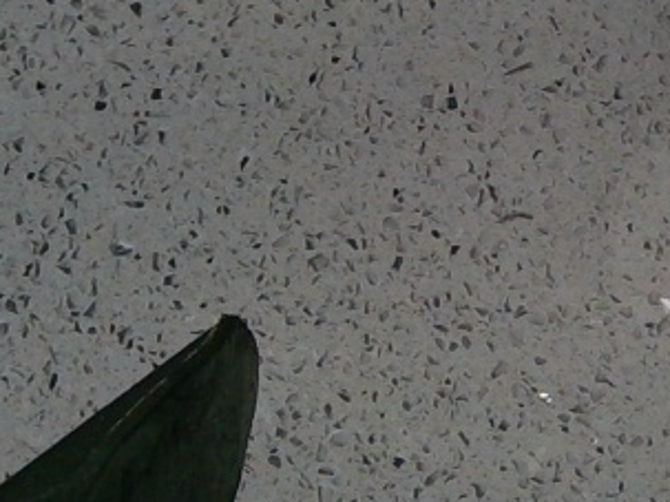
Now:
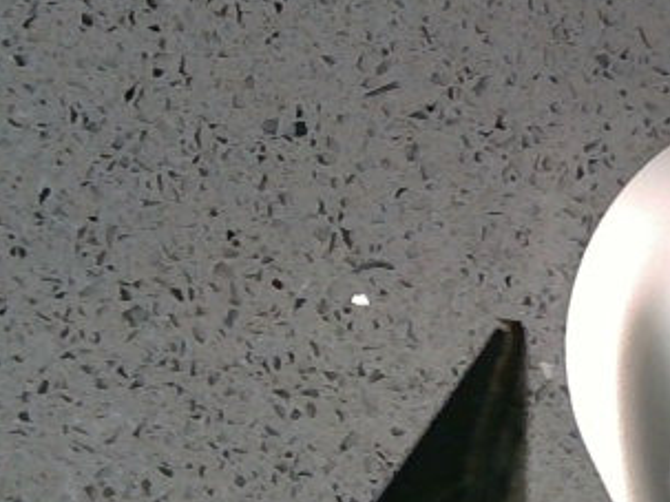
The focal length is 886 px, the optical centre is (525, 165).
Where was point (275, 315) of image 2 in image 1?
[434, 260]
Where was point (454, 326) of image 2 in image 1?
[585, 267]
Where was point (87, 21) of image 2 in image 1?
[278, 19]
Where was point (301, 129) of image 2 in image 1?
[453, 103]
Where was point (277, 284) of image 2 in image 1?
[435, 233]
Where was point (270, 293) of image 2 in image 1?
[430, 241]
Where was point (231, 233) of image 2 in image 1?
[396, 191]
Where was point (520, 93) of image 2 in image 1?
[633, 69]
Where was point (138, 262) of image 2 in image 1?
[320, 216]
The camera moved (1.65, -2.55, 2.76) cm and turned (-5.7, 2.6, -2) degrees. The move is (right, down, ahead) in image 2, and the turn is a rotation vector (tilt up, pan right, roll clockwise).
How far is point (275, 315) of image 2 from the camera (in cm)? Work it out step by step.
Match in image 1: (434, 260)
Lens distortion: small
Without the rotation = (434, 260) rotated by (5.7, -2.6, 2) degrees = (392, 168)
Disparity in y = 168 - 315 = -147 px
Pixels from centre = 168 - 165 = 3 px
Depth = (focal length * move down - pixels from centre * move ahead) / disparity = (886 * (-2.55) - 3 * 2.76) / (-147) = (-2259.3 - 8.28) / (-147) = -2267.58 / (-147) = 15.4 cm
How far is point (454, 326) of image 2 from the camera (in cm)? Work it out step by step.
Match in image 1: (585, 267)
Lens distortion: small
Without the rotation = (585, 267) rotated by (5.7, -2.6, 2) degrees = (542, 180)
Disparity in y = 180 - 326 = -146 px
Pixels from centre = 180 - 165 = 15 px
Depth = (focal length * move down - pixels from centre * move ahead) / disparity = (886 * (-2.55) - 15 * 2.76) / (-146) = (-2259.3 - 41.4) / (-146) = -2300.7 / (-146) = 15.8 cm
